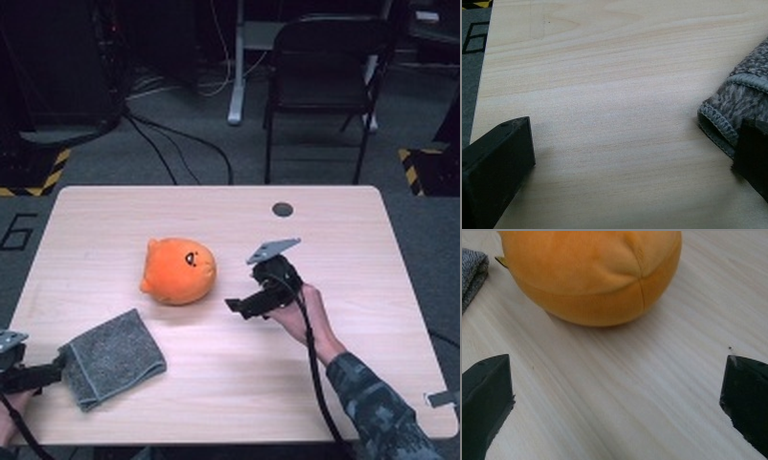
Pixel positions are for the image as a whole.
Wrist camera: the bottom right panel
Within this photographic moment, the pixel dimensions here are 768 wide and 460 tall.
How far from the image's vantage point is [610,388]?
0.190 metres

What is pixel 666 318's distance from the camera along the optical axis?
0.733 ft

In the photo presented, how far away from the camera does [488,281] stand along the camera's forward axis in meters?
0.246

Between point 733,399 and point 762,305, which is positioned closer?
point 733,399

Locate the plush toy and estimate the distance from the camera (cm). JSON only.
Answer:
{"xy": [592, 264], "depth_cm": 14.5}

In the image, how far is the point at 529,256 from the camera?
0.498 ft

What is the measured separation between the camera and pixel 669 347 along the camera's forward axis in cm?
20.9

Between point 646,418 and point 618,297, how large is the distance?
88mm

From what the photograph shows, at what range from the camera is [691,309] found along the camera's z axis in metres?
0.229

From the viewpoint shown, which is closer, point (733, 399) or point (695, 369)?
point (733, 399)

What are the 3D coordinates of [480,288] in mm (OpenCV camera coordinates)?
(-136, -58, 241)

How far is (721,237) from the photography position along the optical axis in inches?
10.96

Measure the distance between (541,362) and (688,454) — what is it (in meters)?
0.128

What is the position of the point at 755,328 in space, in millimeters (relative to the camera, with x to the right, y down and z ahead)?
(118, -14, 219)

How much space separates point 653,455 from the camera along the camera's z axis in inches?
6.57

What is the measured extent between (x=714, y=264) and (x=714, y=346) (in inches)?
3.80

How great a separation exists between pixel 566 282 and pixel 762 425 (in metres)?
0.122

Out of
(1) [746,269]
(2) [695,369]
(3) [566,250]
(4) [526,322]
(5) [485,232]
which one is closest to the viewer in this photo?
(3) [566,250]
